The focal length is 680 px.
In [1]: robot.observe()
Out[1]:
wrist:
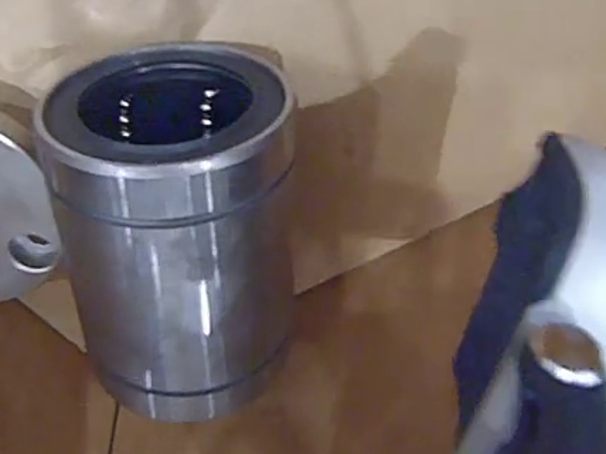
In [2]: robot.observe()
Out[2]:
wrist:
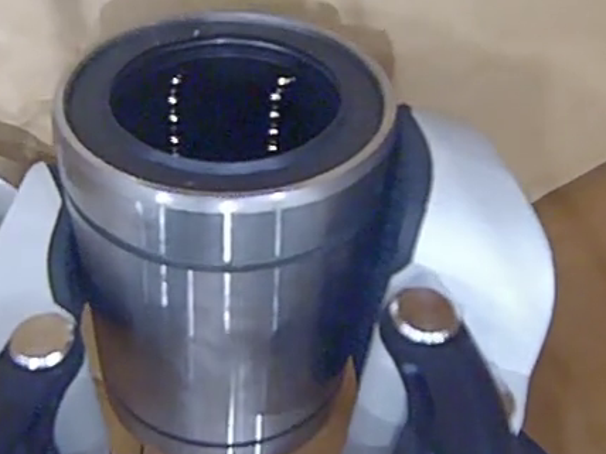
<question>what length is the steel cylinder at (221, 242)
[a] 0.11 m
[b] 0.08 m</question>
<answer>[b]</answer>
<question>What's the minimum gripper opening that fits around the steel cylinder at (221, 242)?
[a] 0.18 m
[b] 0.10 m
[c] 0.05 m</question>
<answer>[c]</answer>
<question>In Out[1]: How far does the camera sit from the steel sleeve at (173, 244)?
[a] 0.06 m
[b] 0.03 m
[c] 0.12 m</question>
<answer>[c]</answer>
